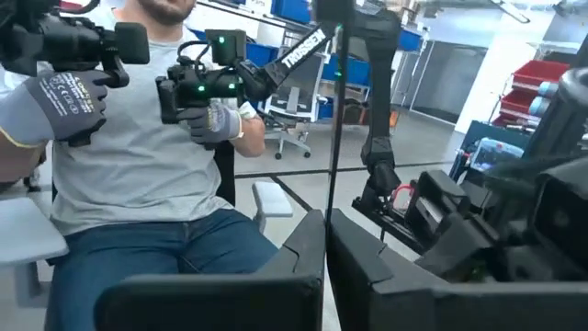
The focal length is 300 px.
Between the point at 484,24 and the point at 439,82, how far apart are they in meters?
1.01

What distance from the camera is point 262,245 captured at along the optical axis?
70.8cm

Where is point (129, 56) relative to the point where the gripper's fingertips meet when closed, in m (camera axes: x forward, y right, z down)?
(0.299, -0.240, -0.172)

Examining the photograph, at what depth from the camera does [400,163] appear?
3396 millimetres

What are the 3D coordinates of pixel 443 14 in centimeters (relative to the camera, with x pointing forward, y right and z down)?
(480.7, 240.6, -249.3)

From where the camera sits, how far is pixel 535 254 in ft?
0.54

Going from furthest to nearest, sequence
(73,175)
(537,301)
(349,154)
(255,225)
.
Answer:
(349,154), (255,225), (73,175), (537,301)

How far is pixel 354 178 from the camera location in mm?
2909

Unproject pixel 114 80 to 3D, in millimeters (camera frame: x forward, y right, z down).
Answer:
(437, -267, -129)

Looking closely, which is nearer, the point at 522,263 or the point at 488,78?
the point at 522,263

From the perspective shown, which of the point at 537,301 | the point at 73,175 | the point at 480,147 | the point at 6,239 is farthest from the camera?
the point at 480,147

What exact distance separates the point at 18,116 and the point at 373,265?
0.49 meters

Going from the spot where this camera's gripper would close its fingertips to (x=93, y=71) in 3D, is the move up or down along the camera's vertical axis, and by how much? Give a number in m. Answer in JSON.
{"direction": "up", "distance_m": 0.152}

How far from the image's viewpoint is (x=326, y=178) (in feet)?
9.21

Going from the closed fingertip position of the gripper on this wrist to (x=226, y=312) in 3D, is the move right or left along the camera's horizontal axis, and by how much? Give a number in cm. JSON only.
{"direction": "left", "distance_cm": 1.9}

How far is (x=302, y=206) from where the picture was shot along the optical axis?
2231 millimetres

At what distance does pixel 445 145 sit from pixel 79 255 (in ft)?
15.31

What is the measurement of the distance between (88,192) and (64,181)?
0.06m

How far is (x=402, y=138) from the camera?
14.188ft

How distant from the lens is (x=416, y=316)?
4.3 centimetres

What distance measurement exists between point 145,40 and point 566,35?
5.47m

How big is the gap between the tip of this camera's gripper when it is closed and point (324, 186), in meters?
2.55

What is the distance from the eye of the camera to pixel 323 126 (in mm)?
4147

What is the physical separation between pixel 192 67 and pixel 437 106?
535.8 cm

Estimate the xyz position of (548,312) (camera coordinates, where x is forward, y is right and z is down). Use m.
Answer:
(0.036, 0.031, 0.018)

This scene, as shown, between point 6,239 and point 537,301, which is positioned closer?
point 537,301

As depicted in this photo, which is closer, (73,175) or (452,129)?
(73,175)
